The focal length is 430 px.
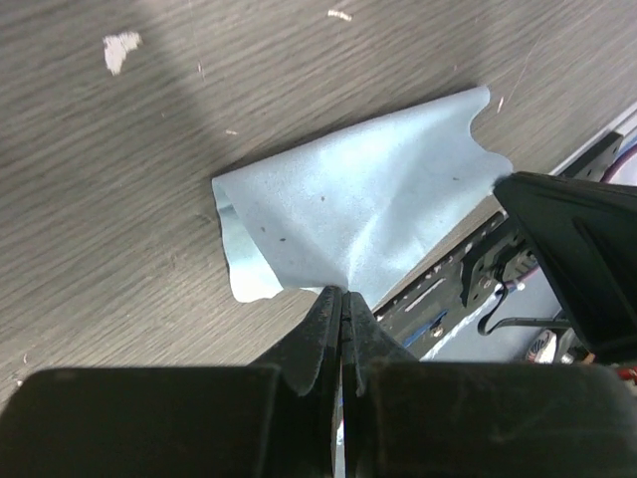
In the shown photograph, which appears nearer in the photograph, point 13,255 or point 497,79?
point 13,255

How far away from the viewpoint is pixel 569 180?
173 mm

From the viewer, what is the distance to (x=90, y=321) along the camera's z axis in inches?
5.46

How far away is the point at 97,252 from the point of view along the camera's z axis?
12.7cm

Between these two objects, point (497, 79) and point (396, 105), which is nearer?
point (396, 105)

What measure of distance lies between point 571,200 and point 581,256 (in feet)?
0.08

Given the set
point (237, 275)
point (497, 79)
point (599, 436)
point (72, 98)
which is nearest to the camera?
point (599, 436)

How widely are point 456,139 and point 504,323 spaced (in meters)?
0.32

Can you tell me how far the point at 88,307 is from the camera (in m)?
0.14

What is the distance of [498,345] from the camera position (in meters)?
0.50

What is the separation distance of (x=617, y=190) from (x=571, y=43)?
11.7 cm

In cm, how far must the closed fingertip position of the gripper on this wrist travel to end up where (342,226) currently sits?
2.9

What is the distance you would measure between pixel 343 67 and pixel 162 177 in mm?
69

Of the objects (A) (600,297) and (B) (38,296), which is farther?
(A) (600,297)

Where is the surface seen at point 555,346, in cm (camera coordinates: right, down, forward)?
(34.0, 15.3, 59.1)

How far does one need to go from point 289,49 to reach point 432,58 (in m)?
0.07

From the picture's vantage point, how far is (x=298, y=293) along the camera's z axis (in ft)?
0.66

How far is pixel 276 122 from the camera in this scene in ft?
0.46

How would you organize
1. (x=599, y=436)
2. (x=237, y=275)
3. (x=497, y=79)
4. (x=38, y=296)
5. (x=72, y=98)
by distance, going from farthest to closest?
(x=497, y=79) > (x=237, y=275) > (x=38, y=296) > (x=72, y=98) > (x=599, y=436)

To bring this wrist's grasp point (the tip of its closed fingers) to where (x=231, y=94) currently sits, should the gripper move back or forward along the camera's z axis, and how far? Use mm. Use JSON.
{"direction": "back", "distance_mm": 25}

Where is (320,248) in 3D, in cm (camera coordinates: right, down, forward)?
(0.1, 0.4, 16.0)

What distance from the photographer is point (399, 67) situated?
0.16 meters

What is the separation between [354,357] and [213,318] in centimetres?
10.3

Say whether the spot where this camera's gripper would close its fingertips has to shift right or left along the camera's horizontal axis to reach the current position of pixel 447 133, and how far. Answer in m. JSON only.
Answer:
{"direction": "right", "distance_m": 0.050}

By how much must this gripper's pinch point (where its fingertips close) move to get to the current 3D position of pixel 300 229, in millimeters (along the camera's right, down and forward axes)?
(-14, -22, 5)

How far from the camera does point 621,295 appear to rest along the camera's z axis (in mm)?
154

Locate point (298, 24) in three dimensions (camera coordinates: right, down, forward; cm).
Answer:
(-0.6, -6.2, 12.5)
